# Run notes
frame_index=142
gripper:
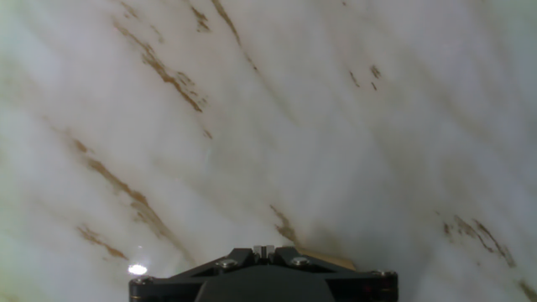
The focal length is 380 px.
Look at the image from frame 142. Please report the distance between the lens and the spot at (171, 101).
29 cm.
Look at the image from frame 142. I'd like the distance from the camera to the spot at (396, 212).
31 cm.
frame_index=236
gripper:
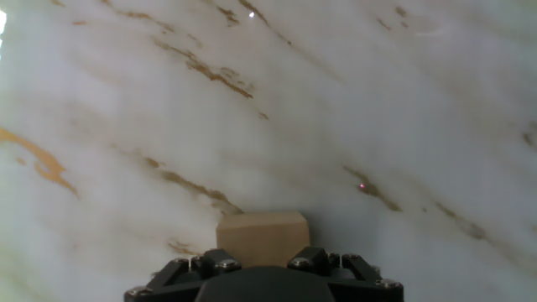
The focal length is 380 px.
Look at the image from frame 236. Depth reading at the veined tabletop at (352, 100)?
30 cm.
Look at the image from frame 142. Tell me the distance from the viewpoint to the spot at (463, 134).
30 cm.
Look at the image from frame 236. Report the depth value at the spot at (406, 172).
30 cm.
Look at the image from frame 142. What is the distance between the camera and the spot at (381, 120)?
30 cm.
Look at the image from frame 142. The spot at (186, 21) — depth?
28 cm.
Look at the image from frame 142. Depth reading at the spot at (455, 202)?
31 cm.
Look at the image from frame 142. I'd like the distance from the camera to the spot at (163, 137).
29 cm.
